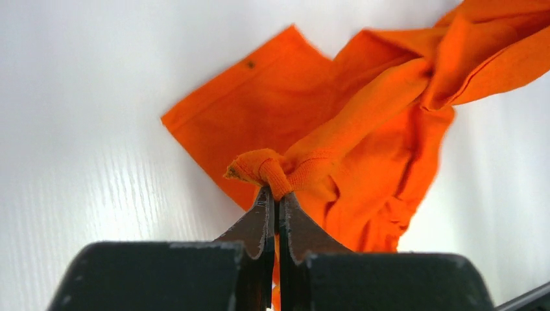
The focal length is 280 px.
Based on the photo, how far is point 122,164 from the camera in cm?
23.6

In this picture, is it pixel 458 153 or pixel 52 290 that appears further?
pixel 458 153

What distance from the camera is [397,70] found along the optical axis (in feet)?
0.91

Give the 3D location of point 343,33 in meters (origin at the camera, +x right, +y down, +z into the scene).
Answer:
(0.071, -0.140, 0.312)

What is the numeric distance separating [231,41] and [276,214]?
0.706ft

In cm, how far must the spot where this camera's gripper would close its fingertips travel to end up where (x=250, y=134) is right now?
13.1

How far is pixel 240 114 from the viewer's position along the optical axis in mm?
269

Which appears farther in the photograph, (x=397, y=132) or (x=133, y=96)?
(x=397, y=132)

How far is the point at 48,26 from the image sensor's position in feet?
0.72

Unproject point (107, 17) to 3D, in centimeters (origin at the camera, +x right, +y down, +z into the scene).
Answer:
(-14.5, -11.8, 23.2)

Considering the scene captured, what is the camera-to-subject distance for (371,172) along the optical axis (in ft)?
1.00

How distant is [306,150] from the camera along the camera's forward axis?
18.2cm

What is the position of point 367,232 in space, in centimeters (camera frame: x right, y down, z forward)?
(9.7, 8.3, 31.0)

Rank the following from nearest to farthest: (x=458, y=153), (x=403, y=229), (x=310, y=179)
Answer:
(x=310, y=179) < (x=403, y=229) < (x=458, y=153)

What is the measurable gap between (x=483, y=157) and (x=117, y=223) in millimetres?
458

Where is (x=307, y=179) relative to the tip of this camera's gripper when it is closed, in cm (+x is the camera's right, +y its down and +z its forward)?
(1.8, -0.4, 2.5)

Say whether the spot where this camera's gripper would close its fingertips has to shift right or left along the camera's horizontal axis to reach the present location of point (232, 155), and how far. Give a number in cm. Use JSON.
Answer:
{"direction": "left", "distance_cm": 4.3}

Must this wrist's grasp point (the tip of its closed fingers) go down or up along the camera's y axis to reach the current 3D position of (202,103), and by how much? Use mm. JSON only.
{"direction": "up", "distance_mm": 68}

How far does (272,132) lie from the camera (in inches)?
10.94

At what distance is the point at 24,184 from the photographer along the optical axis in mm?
213

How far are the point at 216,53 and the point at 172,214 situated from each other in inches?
6.08

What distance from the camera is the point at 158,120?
246 millimetres

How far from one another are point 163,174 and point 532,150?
53.4cm

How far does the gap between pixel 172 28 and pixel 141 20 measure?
0.084ft

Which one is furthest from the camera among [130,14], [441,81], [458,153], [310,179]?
[458,153]

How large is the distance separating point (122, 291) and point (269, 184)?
102 mm

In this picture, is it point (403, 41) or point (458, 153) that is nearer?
point (403, 41)
